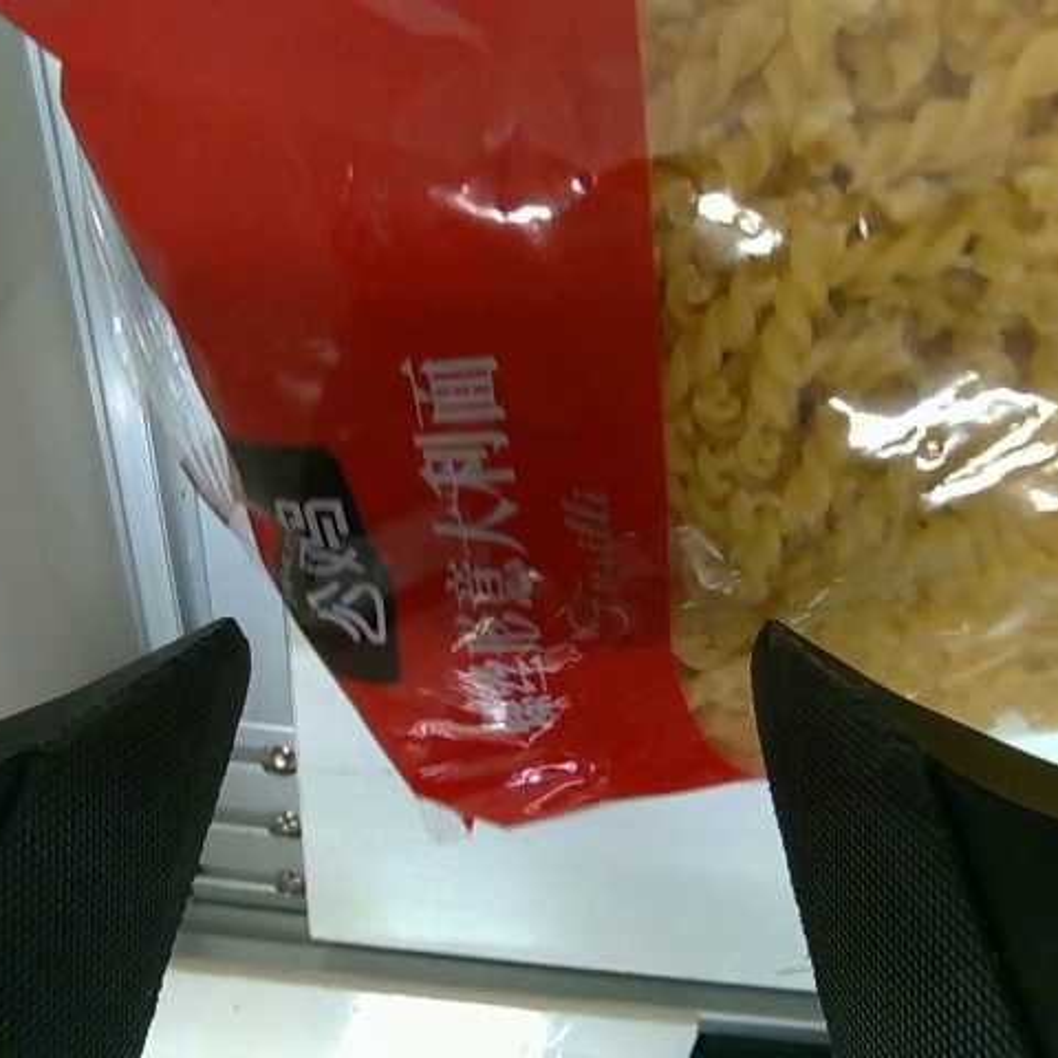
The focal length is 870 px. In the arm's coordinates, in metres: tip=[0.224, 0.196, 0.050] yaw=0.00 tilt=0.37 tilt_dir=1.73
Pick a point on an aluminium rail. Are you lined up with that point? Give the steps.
Aluminium rail: at (133, 552)
Going straight down, the gripper lands at: (493, 633)
Offset right in the picture ≈ -0.097 m
Offset up in the picture ≈ -0.023 m (measured in the arm's xy plane; from this camera angle, the point appears above the landing spot)
Picture right, in the arm's axes = (cos(yaw), sin(yaw)) = (cos(0.00), sin(0.00)) = (1.000, 0.000)
Picture up, in the arm's axes = (-sin(yaw), cos(yaw)) = (0.000, 1.000)
Move = offset right × picture right + offset up × picture up = -0.097 × (1.000, 0.000) + (-0.023) × (0.000, 1.000) = (-0.097, -0.023) m
Goal = tip + move = (0.224, 0.196) + (-0.097, -0.023) = (0.127, 0.173) m
Distance to move = √((-0.097)² + (-0.023)²) = 0.100 m
Lined up (within 0.02 m)? 0.100 ≥ 0.02, so no
